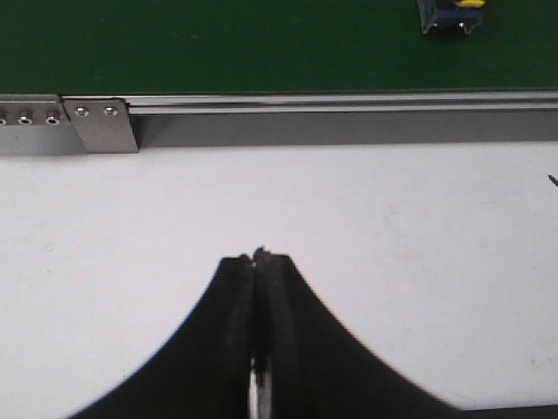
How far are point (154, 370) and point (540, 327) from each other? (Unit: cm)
It's about 32.5 centimetres.
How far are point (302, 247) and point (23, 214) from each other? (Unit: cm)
It's about 17.4 centimetres.
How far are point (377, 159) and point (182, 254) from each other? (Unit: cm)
It's about 14.4 centimetres.
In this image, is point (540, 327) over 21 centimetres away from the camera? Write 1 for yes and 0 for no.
1
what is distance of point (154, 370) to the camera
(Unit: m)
Somewhere near 0.074 metres.
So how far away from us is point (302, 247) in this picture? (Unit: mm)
About 346 millimetres from the camera.
